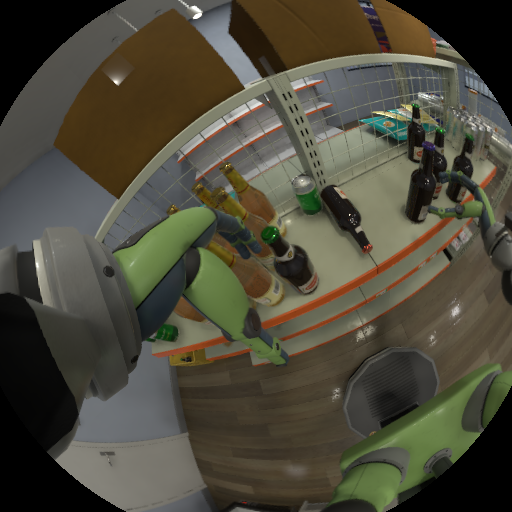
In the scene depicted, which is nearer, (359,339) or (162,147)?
(162,147)

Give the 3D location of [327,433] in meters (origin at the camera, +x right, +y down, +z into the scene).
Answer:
(0.525, 1.304, 0.704)

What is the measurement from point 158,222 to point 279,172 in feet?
2.327

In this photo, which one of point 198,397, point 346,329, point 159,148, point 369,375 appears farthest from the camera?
point 198,397

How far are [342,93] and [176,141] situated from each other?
3336mm

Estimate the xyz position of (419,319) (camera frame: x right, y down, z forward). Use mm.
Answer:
(1181, 459, 788)

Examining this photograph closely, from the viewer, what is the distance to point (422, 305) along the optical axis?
814 mm

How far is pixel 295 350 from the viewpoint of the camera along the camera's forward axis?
1076 mm

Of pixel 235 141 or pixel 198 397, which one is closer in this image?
pixel 198 397

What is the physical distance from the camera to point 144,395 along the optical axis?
1079 mm

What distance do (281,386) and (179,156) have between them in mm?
3087

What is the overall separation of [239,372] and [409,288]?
4.991 ft

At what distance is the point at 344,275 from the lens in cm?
36.9

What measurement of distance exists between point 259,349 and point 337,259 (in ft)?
1.147

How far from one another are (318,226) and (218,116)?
1.241ft

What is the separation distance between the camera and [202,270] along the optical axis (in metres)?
0.078

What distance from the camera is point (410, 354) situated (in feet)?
1.906

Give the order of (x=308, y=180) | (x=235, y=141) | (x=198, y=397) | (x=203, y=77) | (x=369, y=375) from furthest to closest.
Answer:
(x=235, y=141)
(x=198, y=397)
(x=369, y=375)
(x=308, y=180)
(x=203, y=77)

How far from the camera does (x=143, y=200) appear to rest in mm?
2498

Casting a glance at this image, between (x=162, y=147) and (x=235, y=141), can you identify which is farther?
(x=235, y=141)

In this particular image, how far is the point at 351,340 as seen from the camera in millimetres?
1014

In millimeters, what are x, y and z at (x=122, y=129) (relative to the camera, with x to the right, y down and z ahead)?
(-280, -265, 214)

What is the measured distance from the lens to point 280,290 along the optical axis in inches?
15.45
